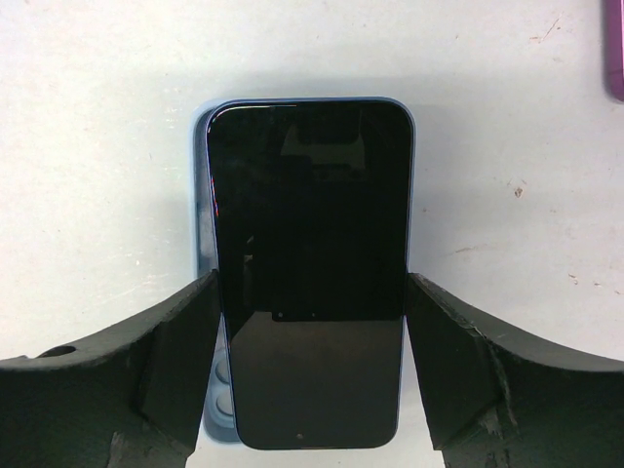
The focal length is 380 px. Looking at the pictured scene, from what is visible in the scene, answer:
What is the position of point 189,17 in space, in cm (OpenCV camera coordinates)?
(-4.6, -8.0, 13.7)

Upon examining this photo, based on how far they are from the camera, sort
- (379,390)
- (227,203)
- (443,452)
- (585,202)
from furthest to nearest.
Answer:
(585,202) > (379,390) > (227,203) > (443,452)

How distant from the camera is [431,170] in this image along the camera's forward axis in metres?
0.17

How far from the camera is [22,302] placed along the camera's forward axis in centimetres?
15.2

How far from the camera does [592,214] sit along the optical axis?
0.18m

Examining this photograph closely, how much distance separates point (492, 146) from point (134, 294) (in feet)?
0.55

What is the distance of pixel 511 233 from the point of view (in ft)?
0.59

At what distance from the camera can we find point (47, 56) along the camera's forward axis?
0.13 meters

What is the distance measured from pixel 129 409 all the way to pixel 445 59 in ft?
0.53

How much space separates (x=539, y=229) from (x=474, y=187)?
1.65 inches

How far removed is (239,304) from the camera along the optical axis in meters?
0.14

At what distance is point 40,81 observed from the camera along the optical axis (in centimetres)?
13.5

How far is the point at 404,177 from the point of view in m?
0.13

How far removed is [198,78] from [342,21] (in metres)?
0.06

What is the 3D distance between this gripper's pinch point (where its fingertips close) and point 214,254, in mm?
42

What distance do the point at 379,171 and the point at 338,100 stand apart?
0.090 ft

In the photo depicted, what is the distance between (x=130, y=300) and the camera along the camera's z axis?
15.8cm

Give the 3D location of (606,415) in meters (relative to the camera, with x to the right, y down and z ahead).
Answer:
(0.038, 0.024, 0.050)

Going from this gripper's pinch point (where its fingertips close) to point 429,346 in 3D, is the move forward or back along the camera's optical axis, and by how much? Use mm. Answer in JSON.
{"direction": "back", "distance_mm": 34}

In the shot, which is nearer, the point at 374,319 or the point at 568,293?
the point at 374,319

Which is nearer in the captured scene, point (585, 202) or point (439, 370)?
point (439, 370)

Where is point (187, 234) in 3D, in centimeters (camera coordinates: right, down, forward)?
(-5.3, -0.1, 15.5)

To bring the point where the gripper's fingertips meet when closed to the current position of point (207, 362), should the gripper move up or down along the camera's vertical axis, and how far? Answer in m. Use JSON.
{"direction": "down", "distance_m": 0.025}

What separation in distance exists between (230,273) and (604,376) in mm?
116

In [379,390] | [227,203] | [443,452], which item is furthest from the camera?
[379,390]

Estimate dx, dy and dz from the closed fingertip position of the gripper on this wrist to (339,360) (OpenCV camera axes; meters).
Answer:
(0.010, 0.032, 0.002)
